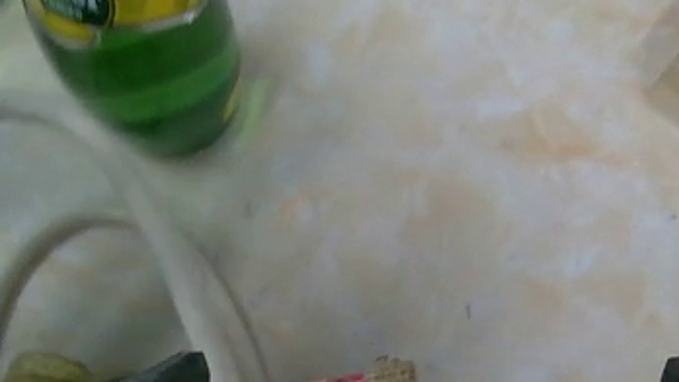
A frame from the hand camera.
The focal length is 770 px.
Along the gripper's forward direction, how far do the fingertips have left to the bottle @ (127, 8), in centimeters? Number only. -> 12.4
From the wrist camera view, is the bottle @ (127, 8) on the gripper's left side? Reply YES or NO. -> YES
